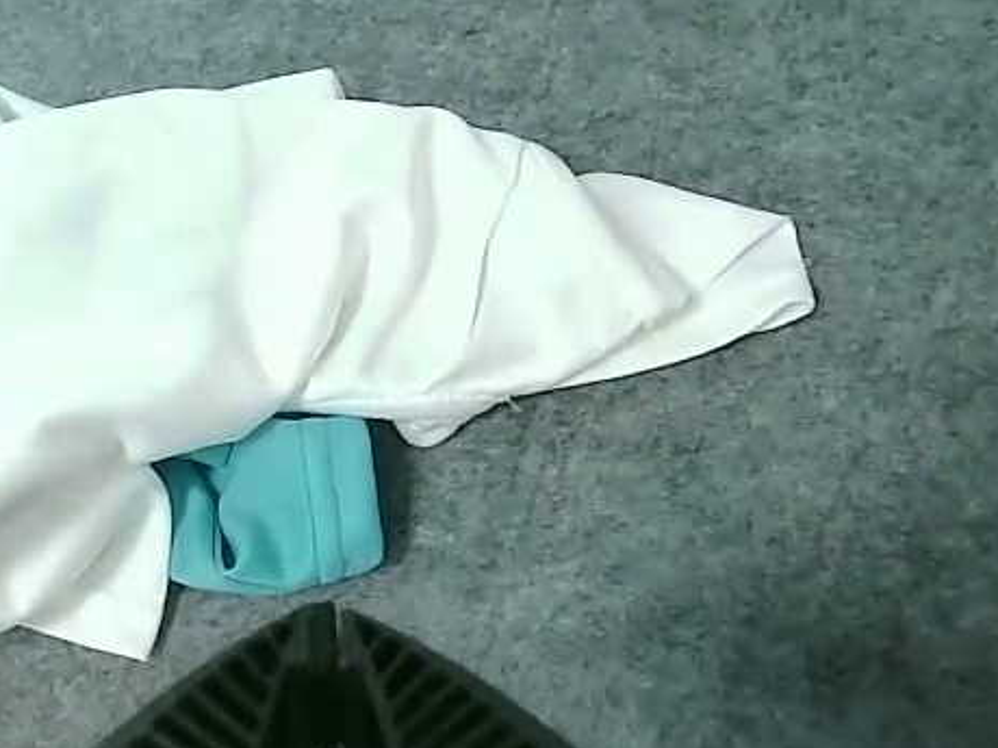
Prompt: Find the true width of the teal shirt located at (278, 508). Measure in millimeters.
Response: 58

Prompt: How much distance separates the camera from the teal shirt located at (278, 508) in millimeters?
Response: 256

